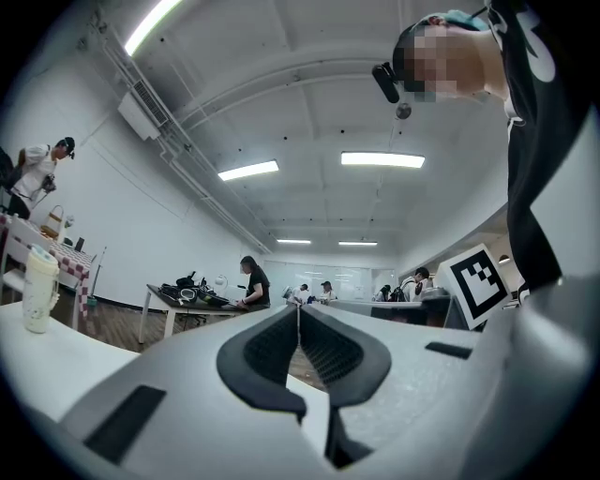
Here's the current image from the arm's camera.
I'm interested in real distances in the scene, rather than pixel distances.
Going straight from the spot at pixel x=393, y=177 to the spot at pixel x=196, y=134 covers 4.27 m.
As far as I can tell, the spot at pixel x=361, y=269 is 4.77 m from the camera.
Depth-wise, the spot at pixel x=321, y=235 exceeds the spot at pixel x=197, y=245 by 2.55 m.
